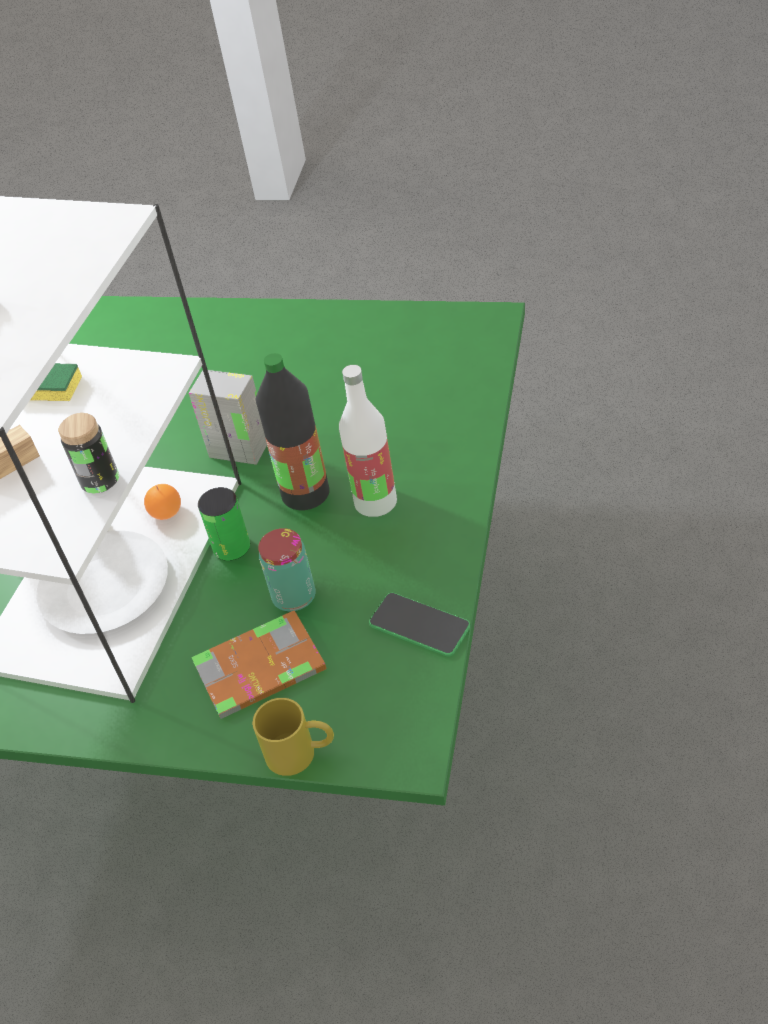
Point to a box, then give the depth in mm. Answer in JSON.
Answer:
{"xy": [233, 415], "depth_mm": 2116}

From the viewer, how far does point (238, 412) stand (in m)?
2.105

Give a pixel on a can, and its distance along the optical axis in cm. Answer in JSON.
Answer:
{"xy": [224, 523], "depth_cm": 197.2}

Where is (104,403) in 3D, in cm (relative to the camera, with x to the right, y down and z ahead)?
(-44.7, -17.3, 189.9)

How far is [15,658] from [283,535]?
0.487m

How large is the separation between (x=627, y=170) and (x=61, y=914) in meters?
2.853

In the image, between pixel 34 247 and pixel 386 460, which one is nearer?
pixel 34 247

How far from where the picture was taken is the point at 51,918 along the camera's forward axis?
2.350 m

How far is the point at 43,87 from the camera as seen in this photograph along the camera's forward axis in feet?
15.798

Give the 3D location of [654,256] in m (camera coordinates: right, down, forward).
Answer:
(0.813, -0.768, 3.569)

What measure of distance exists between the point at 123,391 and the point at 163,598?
350 mm

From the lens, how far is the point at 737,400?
10.199 ft

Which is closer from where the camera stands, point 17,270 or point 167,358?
point 17,270

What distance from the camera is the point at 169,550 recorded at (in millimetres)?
2058

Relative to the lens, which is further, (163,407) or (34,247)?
(163,407)

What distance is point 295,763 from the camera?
172.4 cm

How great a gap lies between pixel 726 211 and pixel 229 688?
255.2 centimetres

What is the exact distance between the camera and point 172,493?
6.824ft

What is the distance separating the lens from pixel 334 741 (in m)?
1.773
